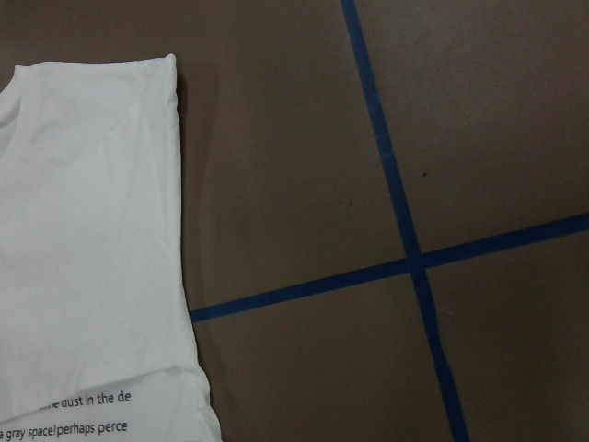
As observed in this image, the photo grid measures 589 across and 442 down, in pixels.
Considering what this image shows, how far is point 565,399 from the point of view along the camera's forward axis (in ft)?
0.83

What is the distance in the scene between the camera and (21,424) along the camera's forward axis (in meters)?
0.39

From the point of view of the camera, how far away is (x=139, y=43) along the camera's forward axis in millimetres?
399

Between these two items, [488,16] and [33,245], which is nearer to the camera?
[488,16]

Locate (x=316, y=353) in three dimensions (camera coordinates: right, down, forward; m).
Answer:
(0.015, 0.096, 0.306)

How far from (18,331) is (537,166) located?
0.46m

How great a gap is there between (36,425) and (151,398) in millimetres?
132

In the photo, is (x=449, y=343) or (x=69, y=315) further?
(x=69, y=315)

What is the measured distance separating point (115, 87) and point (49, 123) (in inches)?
3.34

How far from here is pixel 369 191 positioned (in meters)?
0.31

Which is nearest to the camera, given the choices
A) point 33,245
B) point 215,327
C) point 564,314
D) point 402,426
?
point 564,314

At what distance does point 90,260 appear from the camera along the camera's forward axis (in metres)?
0.38

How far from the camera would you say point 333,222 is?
1.028 feet

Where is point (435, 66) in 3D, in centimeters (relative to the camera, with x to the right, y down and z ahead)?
(9.9, -10.8, 30.1)

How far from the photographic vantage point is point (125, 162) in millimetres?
382

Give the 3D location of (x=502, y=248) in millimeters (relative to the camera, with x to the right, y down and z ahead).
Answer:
(132, 18, 273)

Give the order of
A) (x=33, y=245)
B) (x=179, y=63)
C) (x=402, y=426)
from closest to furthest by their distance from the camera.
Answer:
(x=402, y=426) < (x=179, y=63) < (x=33, y=245)

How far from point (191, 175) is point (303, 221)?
10.9 centimetres

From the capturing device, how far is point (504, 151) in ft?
0.92

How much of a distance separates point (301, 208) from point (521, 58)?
0.592ft

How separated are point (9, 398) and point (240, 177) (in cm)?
30.7

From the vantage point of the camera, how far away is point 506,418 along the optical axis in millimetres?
261

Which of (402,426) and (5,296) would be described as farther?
(5,296)
